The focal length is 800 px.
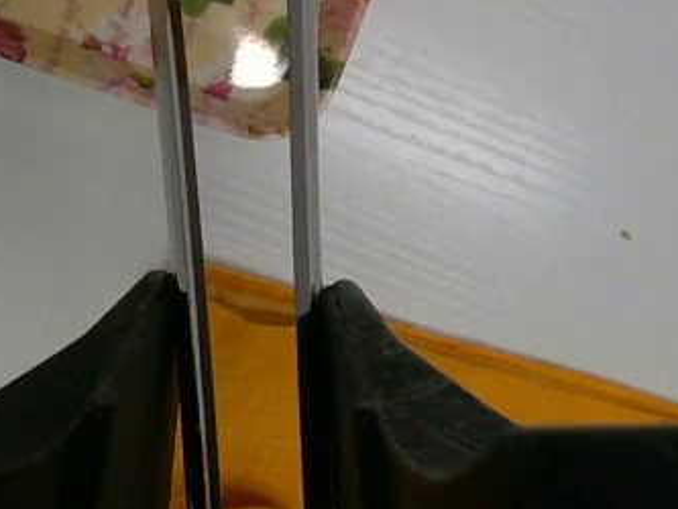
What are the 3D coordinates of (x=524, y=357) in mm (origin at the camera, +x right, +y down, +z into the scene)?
(72, 40, 319)

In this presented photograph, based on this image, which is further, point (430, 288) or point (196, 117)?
point (430, 288)

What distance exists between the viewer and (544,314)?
31.7cm

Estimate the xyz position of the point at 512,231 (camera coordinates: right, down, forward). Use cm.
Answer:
(6.4, -0.9, 30.0)

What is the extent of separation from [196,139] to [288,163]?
32 millimetres

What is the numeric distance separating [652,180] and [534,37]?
3.14 inches

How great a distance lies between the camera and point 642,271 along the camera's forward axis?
32.8 centimetres

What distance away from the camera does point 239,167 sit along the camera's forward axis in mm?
257

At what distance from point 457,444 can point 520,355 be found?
252 millimetres

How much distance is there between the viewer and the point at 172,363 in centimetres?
13.6

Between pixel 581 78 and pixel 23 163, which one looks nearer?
pixel 23 163

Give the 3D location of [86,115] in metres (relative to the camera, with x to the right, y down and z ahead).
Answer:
(-0.077, -0.042, 0.235)

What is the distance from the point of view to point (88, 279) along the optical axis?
0.25 meters

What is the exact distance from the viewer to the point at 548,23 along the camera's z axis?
28.0cm

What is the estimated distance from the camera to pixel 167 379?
0.13m

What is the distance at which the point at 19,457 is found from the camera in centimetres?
6.9

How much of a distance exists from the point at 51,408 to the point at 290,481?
0.698 ft

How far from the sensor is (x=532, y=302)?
1.027 feet

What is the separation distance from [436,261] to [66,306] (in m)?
0.13

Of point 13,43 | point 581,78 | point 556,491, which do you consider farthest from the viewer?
point 581,78

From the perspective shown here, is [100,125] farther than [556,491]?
Yes

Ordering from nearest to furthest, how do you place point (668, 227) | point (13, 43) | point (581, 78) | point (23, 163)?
point (13, 43) → point (23, 163) → point (581, 78) → point (668, 227)
